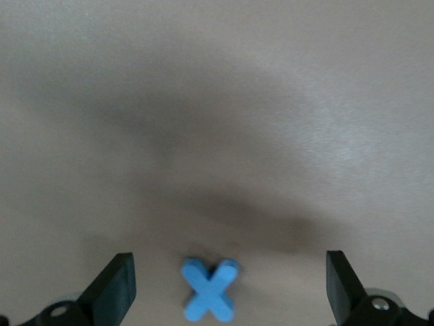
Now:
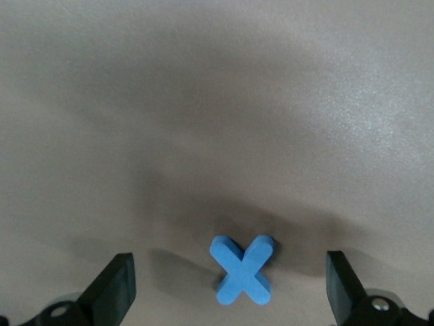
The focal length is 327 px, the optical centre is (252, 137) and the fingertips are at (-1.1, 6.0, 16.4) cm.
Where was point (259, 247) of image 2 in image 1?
[225, 270]
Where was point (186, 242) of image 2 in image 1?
[161, 261]
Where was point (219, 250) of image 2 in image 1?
[189, 271]
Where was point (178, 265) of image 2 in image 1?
[152, 283]
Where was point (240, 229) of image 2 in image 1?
[210, 252]
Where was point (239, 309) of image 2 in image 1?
[204, 325]
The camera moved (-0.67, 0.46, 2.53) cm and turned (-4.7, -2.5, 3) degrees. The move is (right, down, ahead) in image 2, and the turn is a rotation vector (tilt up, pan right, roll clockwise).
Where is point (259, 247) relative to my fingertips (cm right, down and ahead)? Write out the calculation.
Match in image 1: (225, 270)
Lens distortion: small, but the point shifts too little to triangulate reliably
Estimated depth ≈ 14.4 cm
Right of the camera = (x − centre x) × depth ÷ focal length = (259 − 252) × 14.4 ÷ 327 = 0.3 cm
Down from the camera = (y − centre y) × depth ÷ focal length = (247 − 137) × 14.4 ÷ 327 = 4.8 cm
From the fingertips = (right, down, depth) − fingertips = (0.3, 4.8, 14.4) − (-1.1, 6.0, 16.4) = (1.4, -1.2, -2.0) cm
Between the fingers? maybe
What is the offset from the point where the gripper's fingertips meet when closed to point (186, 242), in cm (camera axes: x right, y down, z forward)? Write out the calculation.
Match in image 1: (161, 261)
Lens distortion: small
Without the rotation = (161, 261) rotated by (4.7, 2.5, -3) degrees = (184, 234)
Shift in y = 234 − 242 = -8 px, too small to triangulate
Estimated depth ≈ 15.1 cm
Right of the camera = (x − centre x) × depth ÷ focal length = (186 − 252) × 15.1 ÷ 327 = -3.0 cm
Down from the camera = (y − centre y) × depth ÷ focal length = (242 − 137) × 15.1 ÷ 327 = 4.8 cm
From the fingertips = (right, down, depth) − fingertips = (-3.0, 4.8, 15.1) − (-1.1, 6.0, 16.4) = (-1.9, -1.2, -1.3) cm
Between the fingers? maybe
